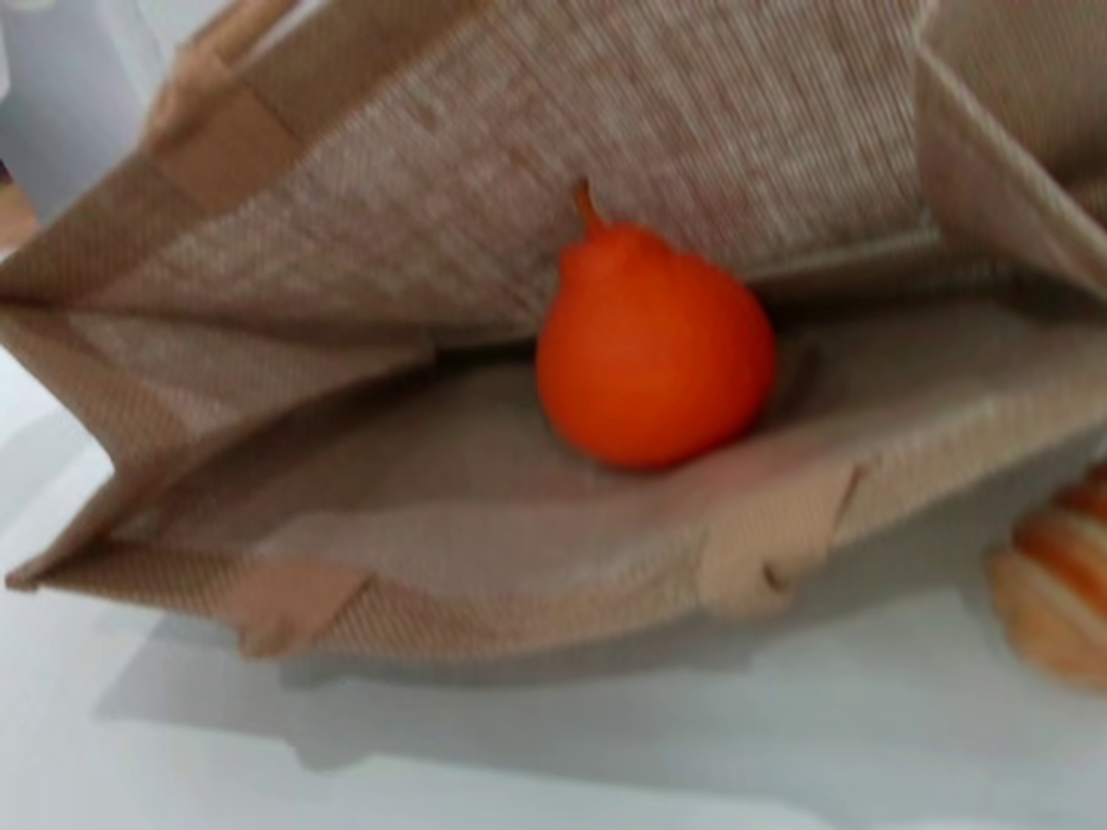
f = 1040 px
The true width of the orange seen at [654, 344] is 7.5 cm.
The orange seen at [654, 344] appears at a camera distance of 32.4 cm.
